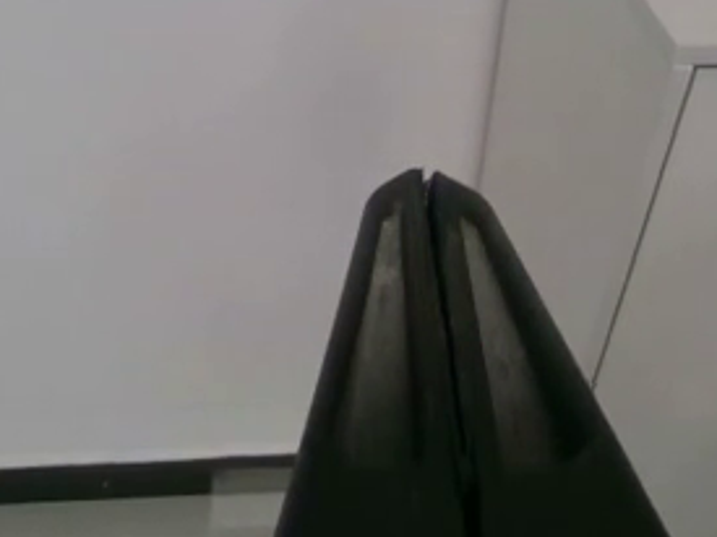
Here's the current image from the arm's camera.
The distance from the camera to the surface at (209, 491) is 1.142 m.
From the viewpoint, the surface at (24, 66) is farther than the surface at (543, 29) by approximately 0.115 m.
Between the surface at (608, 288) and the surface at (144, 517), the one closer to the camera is the surface at (608, 288).
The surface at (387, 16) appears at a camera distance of 0.697 m.
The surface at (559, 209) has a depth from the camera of 0.576 m.
